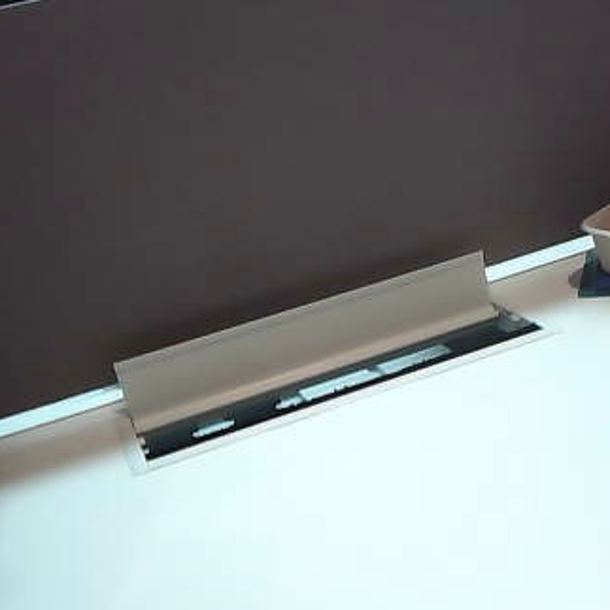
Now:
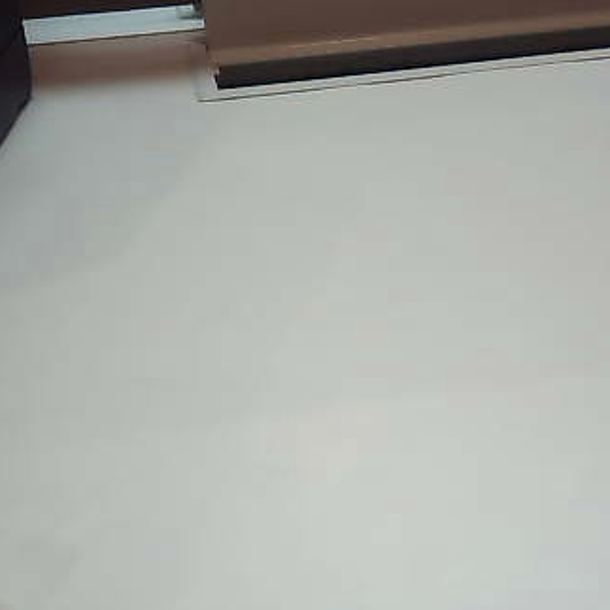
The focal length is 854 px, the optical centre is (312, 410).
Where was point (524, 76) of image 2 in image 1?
[383, 401]
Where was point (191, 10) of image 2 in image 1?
[112, 387]
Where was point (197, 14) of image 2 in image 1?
[117, 388]
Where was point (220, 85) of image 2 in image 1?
[148, 456]
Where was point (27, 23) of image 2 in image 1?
out of view
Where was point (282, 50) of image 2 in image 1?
[191, 408]
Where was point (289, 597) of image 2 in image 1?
out of view
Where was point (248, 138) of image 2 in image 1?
[178, 506]
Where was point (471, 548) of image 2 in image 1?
out of view
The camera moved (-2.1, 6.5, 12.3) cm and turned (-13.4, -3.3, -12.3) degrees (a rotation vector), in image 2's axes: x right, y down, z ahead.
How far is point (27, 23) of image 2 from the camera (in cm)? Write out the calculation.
Same point in image 1: out of view, so can't triangulate
Estimated depth ≈ 66.1 cm
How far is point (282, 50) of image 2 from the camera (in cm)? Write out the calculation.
Same point in image 1: (191, 408)
Lens distortion: small
Without the rotation = (191, 408) rotated by (13.4, 3.3, 12.3) degrees = (263, 185)
Parallax in y = 185 - 50 = 135 px
Pixels from centre = 185 - 410 = -225 px
Depth = (focal length · move down - pixels from centre · move ahead) / parallax = (854 · 6.5 - (-225) · 12.3) / 135 = (5551 - (-2767.5)) / 135 = 8318.5 / 135 = 61.6 cm
